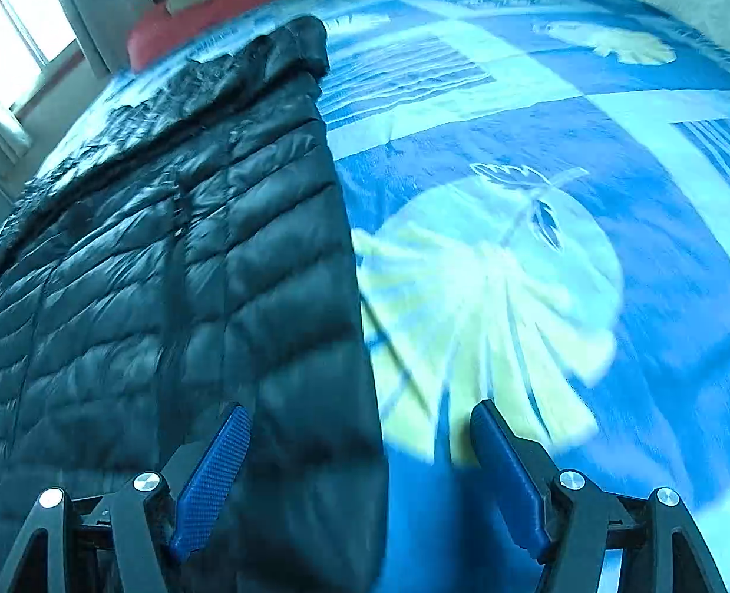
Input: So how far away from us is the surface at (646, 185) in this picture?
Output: 0.135 m
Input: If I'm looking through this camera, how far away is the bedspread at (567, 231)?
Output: 0.136 m
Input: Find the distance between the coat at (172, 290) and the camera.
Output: 0.164 m
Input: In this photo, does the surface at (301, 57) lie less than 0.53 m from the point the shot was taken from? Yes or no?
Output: Yes
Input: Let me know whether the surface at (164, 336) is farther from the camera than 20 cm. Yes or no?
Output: No
